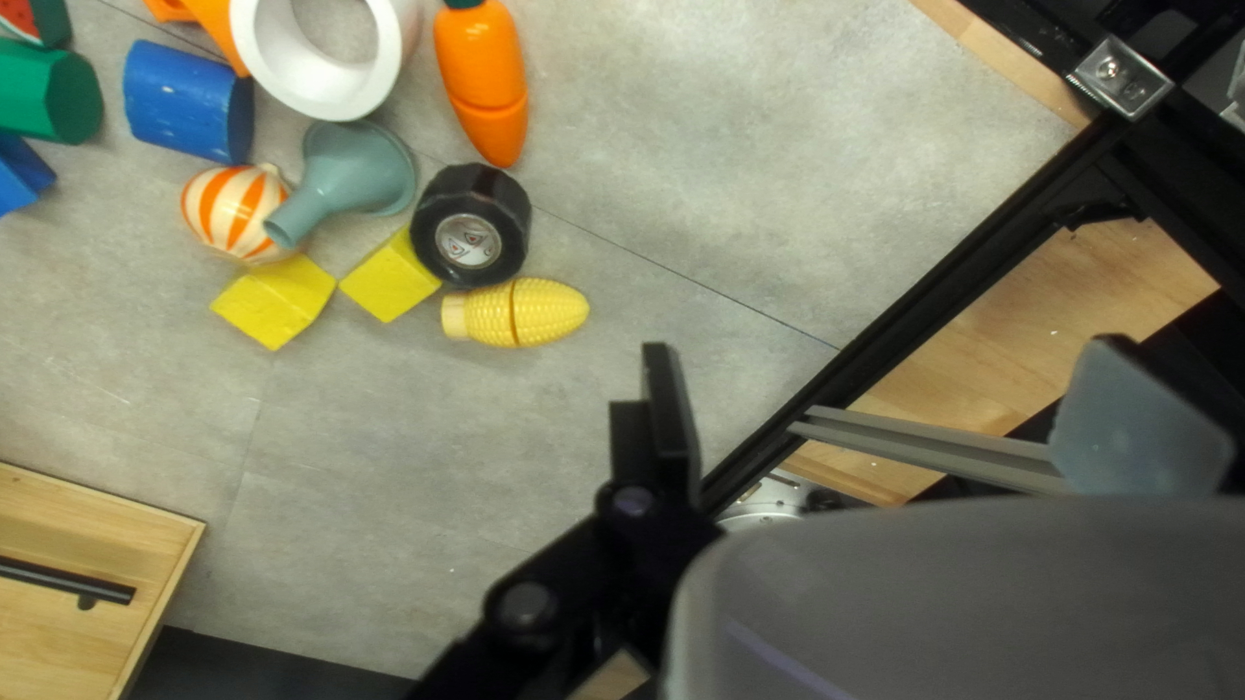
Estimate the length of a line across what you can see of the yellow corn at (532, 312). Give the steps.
Actual size ≈ 8.0 cm
Endpoints: (441, 312), (589, 312)
Apparent size = 589 − 441 = 148 px
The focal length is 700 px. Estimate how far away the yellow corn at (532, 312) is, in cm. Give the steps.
Depth = focal length × actual size / apparent size = 700 × 8.0 / 148 = 37.8 cm
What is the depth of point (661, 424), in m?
0.12
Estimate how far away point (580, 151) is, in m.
0.34
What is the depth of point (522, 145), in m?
0.34
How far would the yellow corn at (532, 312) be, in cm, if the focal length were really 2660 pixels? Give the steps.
Depth = focal length × actual size / apparent size = 2660 × 8.0 / 148 = 143.8 cm
